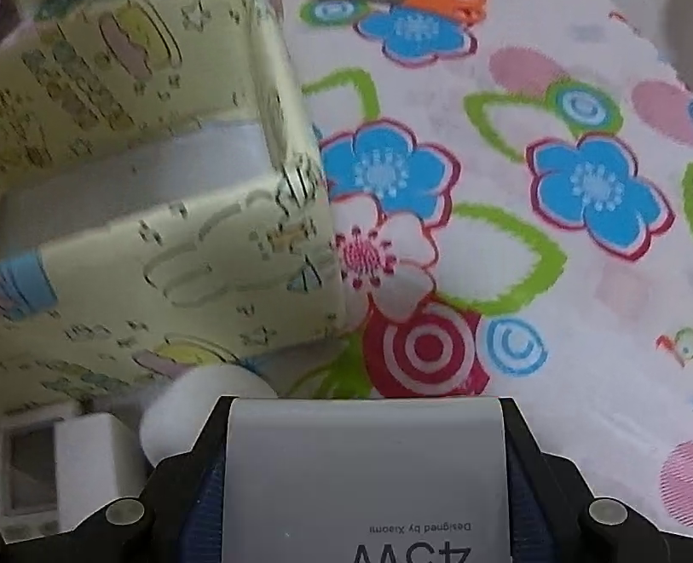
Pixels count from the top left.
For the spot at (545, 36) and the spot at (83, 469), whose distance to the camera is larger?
The spot at (545, 36).

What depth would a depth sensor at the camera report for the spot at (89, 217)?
0.256 m.

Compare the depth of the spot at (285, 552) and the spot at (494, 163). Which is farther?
The spot at (494, 163).

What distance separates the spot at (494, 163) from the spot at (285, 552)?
0.225 m.

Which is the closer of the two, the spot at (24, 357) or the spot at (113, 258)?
The spot at (113, 258).

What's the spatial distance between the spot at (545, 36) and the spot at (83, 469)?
0.371 m.

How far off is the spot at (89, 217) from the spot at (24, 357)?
0.116 m.

